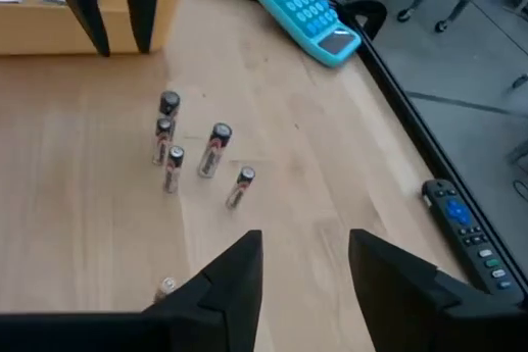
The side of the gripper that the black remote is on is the right.
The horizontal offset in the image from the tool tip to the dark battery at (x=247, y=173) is 1.1 in left.
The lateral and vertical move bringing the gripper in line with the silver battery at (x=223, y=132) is 1.9 in left and 0.3 in up.
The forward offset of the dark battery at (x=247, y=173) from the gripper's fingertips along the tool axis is 4.9 in.
